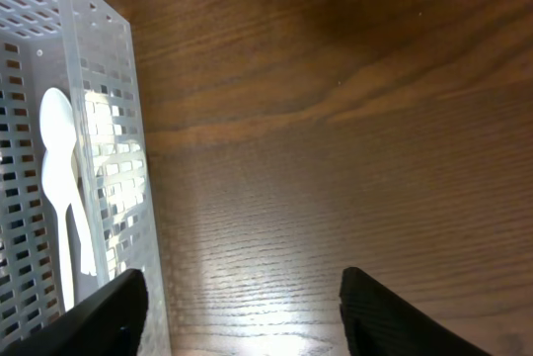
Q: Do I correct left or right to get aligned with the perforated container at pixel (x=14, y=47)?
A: left
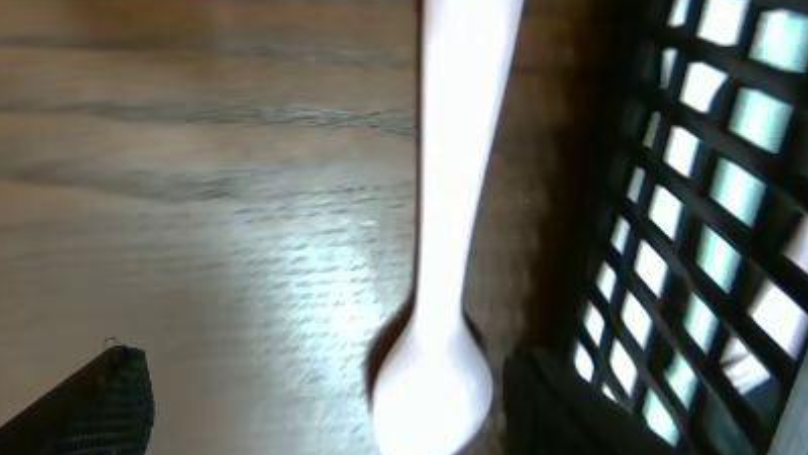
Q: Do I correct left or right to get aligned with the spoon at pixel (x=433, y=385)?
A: right
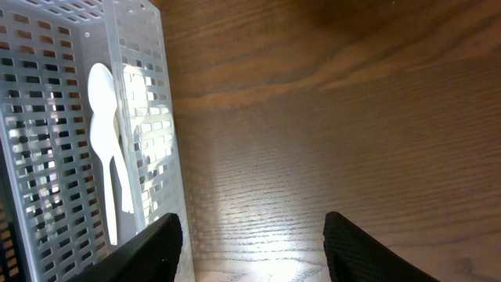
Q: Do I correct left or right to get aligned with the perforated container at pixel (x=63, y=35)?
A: left
